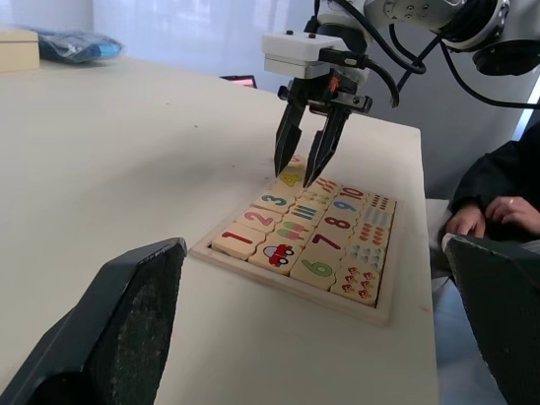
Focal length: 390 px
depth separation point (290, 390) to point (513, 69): 229 mm.
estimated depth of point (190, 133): 471 mm.
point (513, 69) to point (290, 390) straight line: 406 mm.
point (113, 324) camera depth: 62 mm.
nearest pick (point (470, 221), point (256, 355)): Point (256, 355).
